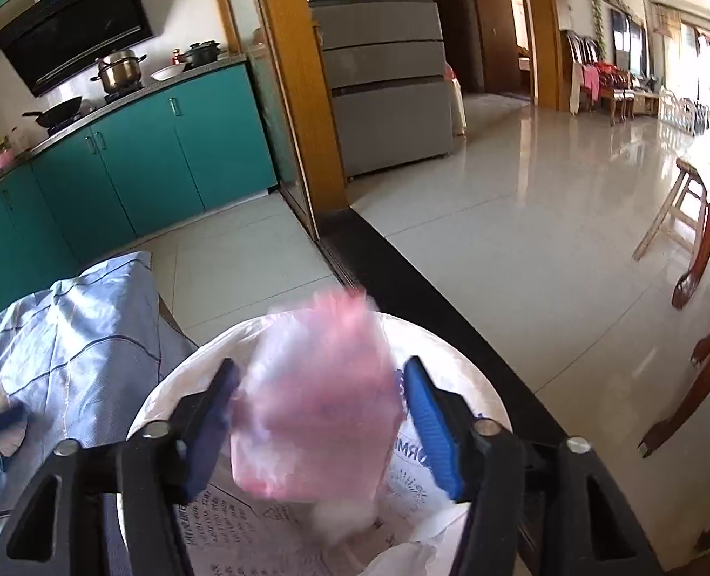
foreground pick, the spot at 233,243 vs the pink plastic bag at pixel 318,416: The pink plastic bag at pixel 318,416.
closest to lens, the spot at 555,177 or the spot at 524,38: The spot at 555,177.
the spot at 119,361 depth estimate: 27 centimeters.
